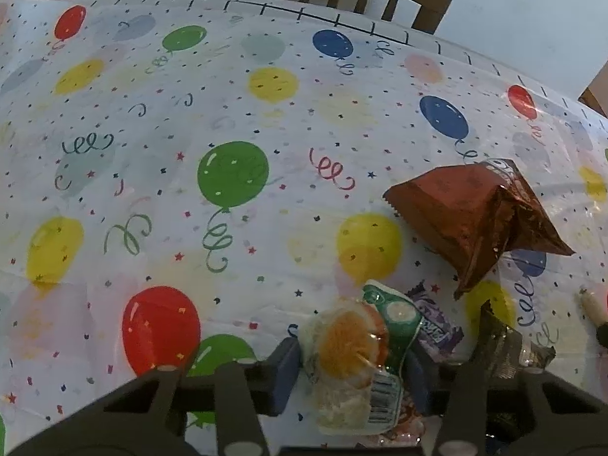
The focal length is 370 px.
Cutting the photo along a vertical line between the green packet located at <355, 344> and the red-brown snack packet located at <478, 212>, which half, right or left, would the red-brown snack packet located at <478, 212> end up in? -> Right.
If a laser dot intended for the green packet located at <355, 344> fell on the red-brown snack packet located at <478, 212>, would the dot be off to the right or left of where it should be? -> Right.
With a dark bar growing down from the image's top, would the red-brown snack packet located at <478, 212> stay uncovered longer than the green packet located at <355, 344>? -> No.
